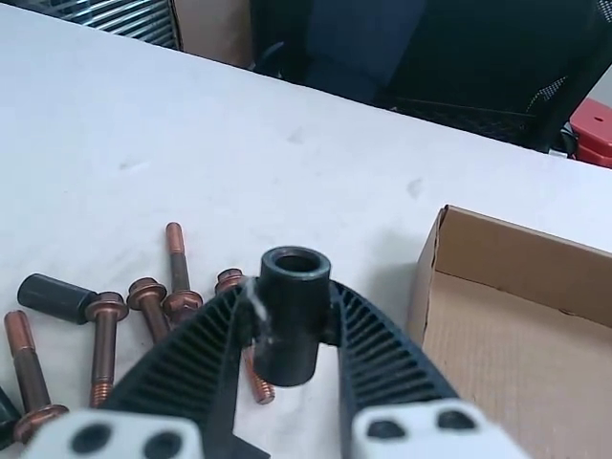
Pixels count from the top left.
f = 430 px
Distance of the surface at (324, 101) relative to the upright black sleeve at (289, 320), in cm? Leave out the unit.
37.1
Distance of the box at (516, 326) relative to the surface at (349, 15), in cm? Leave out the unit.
36.5
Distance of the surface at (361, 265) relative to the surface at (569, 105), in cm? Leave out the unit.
51.9
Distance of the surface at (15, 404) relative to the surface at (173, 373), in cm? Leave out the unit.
15.0
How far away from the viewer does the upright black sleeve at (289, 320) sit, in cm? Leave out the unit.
11.5
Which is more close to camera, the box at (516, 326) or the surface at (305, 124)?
box at (516, 326)
